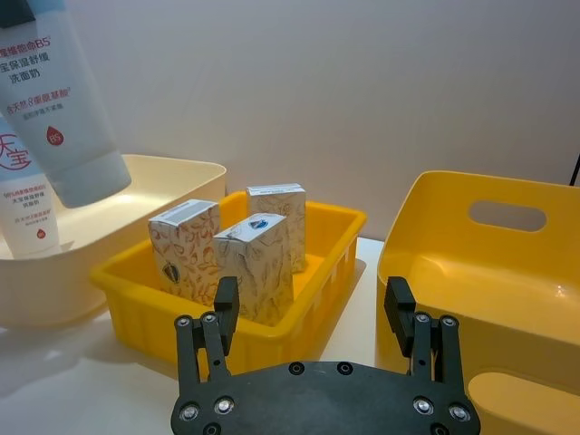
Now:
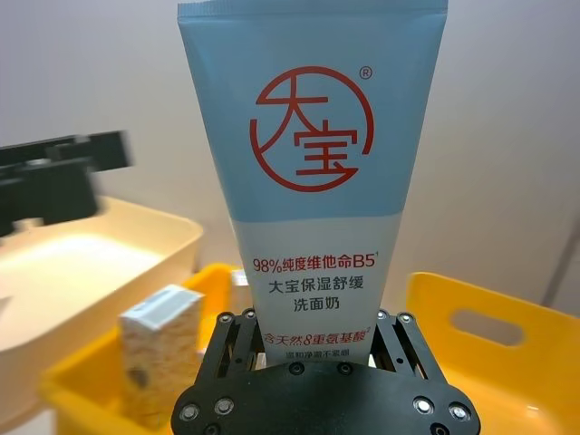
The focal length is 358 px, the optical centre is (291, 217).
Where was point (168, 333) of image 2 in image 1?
[189, 231]
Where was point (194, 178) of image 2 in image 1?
[211, 121]
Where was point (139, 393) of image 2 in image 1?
[174, 285]
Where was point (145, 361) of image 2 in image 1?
[173, 257]
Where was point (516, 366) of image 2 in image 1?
[539, 250]
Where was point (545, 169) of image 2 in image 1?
[554, 39]
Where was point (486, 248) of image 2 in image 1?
[499, 138]
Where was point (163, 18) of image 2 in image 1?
out of view
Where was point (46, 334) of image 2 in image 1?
[94, 244]
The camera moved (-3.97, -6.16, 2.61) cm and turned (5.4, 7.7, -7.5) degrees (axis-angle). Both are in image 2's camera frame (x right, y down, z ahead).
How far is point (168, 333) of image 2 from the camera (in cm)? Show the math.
Same point in image 1: (189, 231)
Lens distortion: small
With the camera's turn undone = (189, 231) rotated by (-5.4, -7.7, 7.5) degrees = (130, 249)
Shift in y = 249 - 333 = -84 px
Pixels from centre = 249 - 217 = 32 px
Depth = (focal length * move down - pixels from centre * move ahead) / shift = (358 * (-6.16) - 32 * 2.61) / (-84) = (-2205.28 - 83.52) / (-84) = -2288.8 / (-84) = 27.2 cm
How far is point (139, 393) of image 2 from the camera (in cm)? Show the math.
Same point in image 1: (174, 285)
Lens distortion: small
With the camera's turn undone = (174, 285) rotated by (-5.4, -7.7, 7.5) degrees = (104, 305)
Shift in y = 305 - 393 = -88 px
Pixels from centre = 305 - 217 = 88 px
Depth = (focal length * move down - pixels from centre * move ahead) / shift = (358 * (-6.16) - 88 * 2.61) / (-88) = (-2205.28 - 229.68) / (-88) = -2434.96 / (-88) = 27.7 cm
